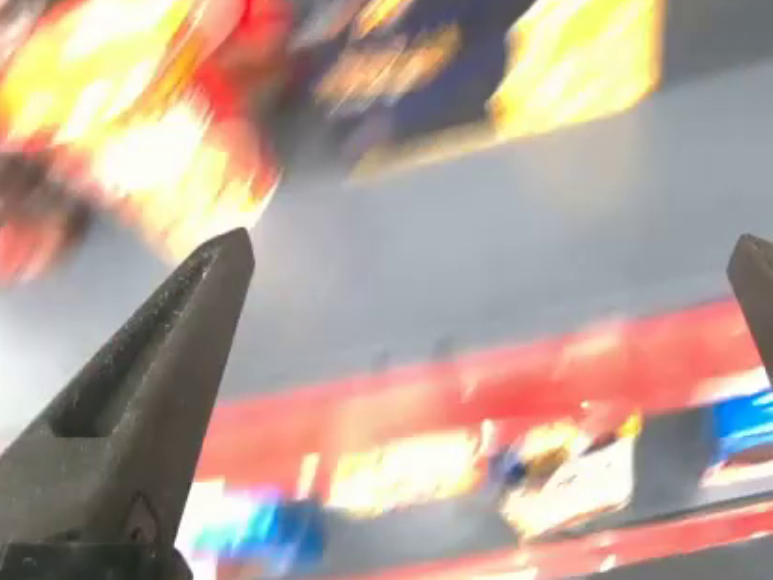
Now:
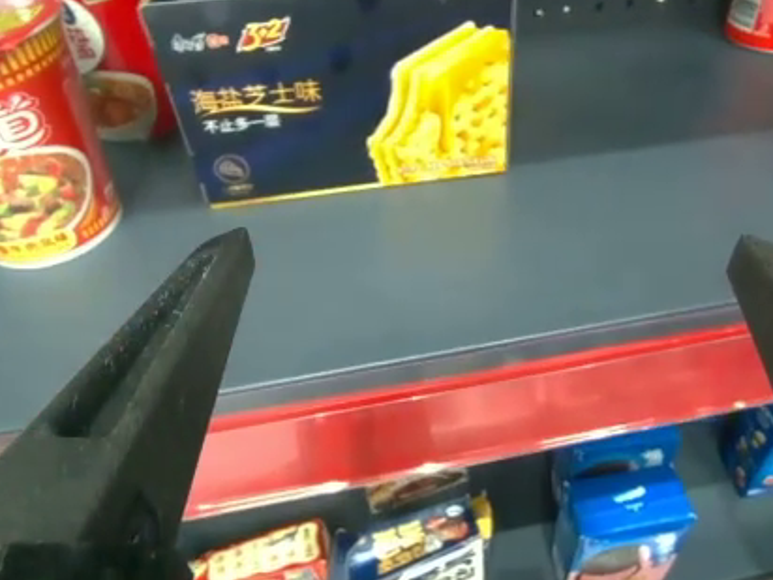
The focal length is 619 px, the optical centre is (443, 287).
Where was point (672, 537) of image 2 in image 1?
out of view
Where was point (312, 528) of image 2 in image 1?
[462, 431]
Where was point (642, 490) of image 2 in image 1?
out of view
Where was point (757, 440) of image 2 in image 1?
out of view
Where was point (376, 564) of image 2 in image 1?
[526, 468]
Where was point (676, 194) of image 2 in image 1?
out of view
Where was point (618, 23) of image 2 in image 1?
out of view
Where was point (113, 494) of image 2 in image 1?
on the gripper
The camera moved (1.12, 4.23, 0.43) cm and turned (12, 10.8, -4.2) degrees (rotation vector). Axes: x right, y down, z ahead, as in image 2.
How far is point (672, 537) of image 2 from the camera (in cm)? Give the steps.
Same point in image 1: out of view, so can't triangulate
Estimated depth ≈ 50.3 cm
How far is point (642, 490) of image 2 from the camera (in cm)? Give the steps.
Same point in image 1: out of view, so can't triangulate
Estimated depth ≈ 50.4 cm
